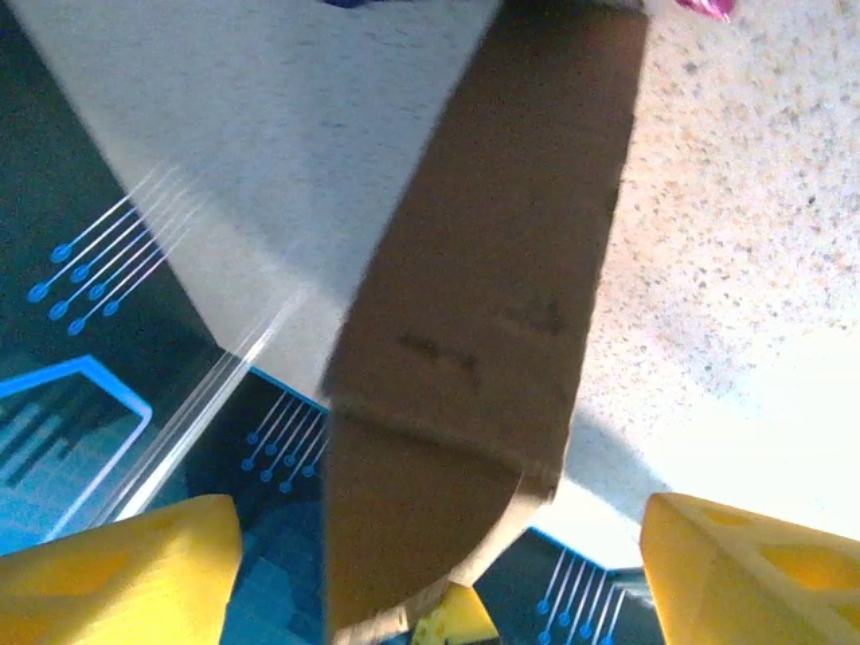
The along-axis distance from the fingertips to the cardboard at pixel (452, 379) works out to 2.7 cm.
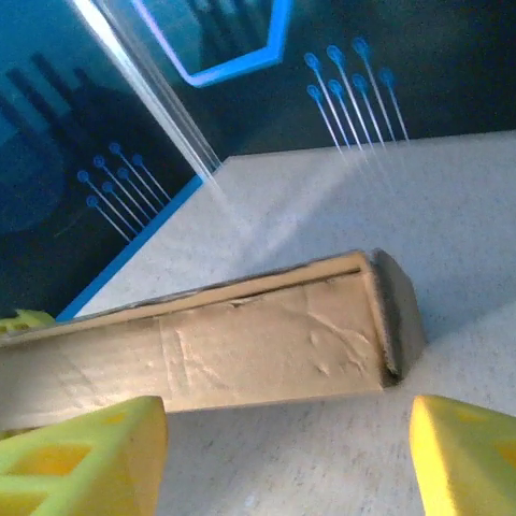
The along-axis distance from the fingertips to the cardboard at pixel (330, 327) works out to 6.9 cm.
